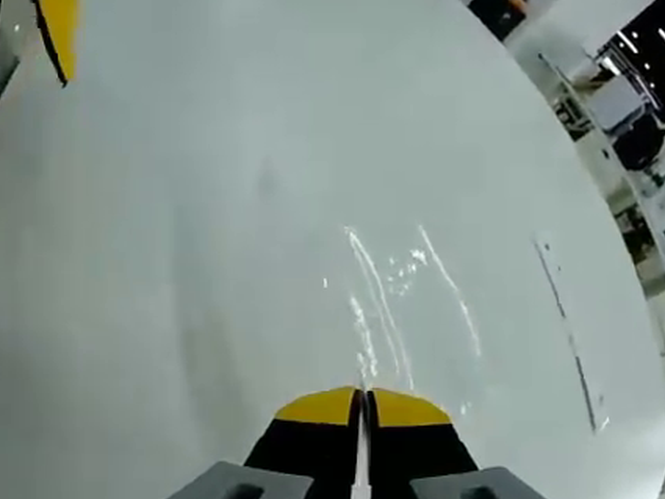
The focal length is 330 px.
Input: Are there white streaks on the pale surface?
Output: Yes, there are
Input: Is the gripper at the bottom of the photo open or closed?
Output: Closed, or very nearly
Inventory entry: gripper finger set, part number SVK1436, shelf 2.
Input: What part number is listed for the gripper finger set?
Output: The listed part number is SVK1436.
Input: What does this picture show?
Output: A gripper with yellow-and-black fingers is over a pale, mostly bare surface with white streaks and a thin dark line, and a cluttered room is visible at the upper right.
Input: What is the Euclidean distance between the spot at pixel (592, 265) and the spot @ (390, 282) in m? Round it. Answer in a sentence.
Output: The spot at pixel (592, 265) and the spot @ (390, 282) are 0.49 meters apart.
